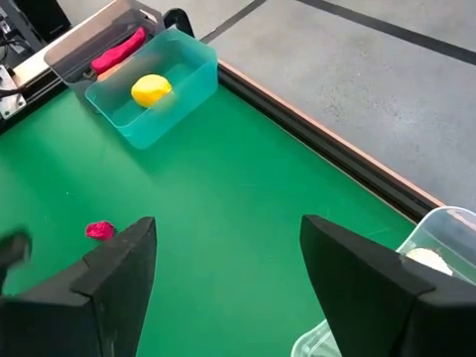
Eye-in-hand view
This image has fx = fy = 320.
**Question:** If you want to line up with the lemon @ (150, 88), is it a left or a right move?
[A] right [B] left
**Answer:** B

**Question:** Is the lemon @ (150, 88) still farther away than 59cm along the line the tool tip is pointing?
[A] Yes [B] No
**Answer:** B

